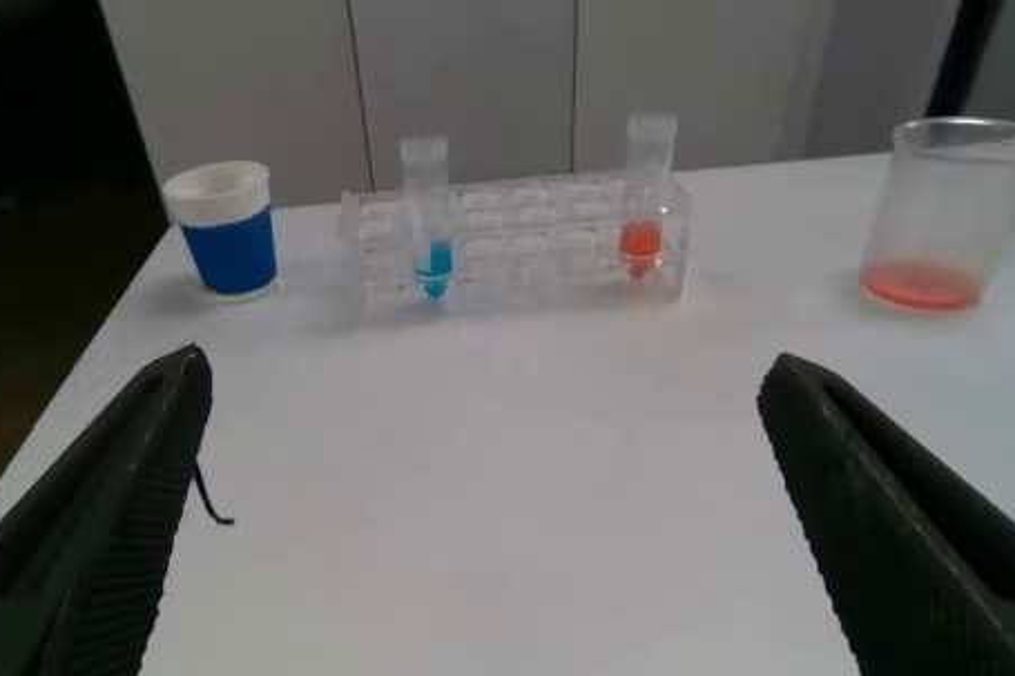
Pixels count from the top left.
Is the blue-banded paper cup narrow enough to fit in the gripper, which opens to 0.13 metres? Return a boolean.
True
If you use the blue test tube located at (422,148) as a reference, is the blue-banded paper cup on the left or the right in the photo?
Left
